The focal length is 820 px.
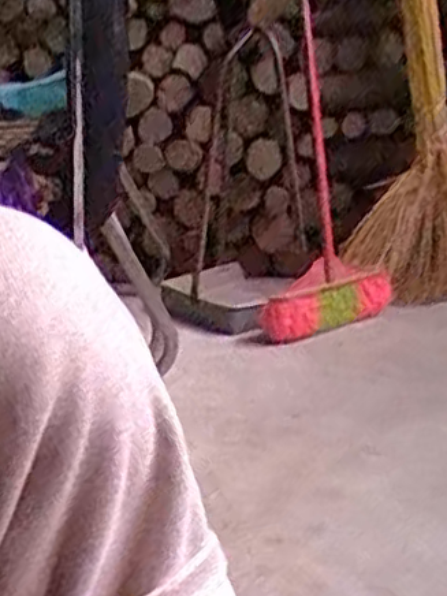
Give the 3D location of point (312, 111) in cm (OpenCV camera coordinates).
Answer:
(15.9, -33.1, 155.2)

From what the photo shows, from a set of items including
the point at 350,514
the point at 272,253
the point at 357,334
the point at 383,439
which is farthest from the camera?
the point at 272,253

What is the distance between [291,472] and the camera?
1.107m

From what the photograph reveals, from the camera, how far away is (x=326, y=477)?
1094mm

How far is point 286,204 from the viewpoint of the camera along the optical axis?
1675 millimetres

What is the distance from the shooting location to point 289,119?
5.153 feet

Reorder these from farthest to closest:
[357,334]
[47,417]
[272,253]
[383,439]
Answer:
[272,253] > [357,334] > [383,439] > [47,417]

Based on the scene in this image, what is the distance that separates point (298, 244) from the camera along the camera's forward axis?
64.80 inches

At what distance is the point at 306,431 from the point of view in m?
1.211

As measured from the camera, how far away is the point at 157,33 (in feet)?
5.296

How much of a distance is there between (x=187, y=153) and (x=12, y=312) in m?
1.374

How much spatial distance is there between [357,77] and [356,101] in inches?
2.11

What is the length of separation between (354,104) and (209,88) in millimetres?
324

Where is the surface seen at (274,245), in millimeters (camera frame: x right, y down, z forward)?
(104, -105, 1739)

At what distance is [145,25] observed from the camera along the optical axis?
161.8 cm

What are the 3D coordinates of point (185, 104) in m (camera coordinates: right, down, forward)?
(-0.074, -0.360, 1.622)

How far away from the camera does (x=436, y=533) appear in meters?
0.974

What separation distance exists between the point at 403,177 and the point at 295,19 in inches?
14.14

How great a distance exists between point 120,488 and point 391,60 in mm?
1430

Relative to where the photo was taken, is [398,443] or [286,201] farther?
[286,201]

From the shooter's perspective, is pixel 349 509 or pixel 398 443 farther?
pixel 398 443

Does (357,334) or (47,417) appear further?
(357,334)

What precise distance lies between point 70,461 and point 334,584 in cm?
64.7
